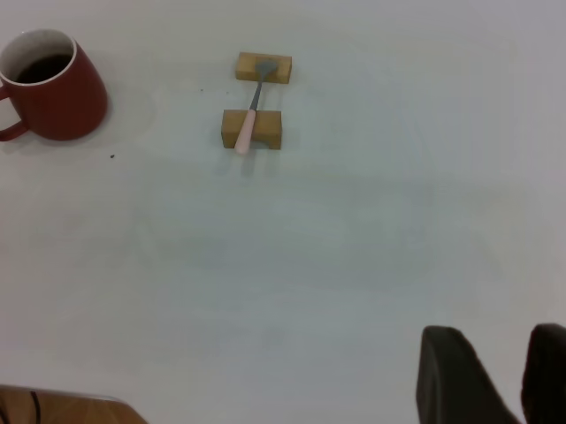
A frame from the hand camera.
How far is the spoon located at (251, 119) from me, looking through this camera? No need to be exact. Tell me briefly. Roughly 55cm.
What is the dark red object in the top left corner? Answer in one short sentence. It is a mug with a handle.
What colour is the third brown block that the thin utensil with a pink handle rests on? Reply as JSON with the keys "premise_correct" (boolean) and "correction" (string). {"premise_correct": false, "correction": "There is no third block; the utensil rests across just two brown blocks."}
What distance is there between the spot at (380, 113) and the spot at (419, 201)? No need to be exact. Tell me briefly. About 12cm, straight-line.
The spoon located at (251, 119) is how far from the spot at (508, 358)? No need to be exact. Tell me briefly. Straight line: 32cm.
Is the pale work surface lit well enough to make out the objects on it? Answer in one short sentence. Yes, the lighting is bright enough to see the objects clearly.
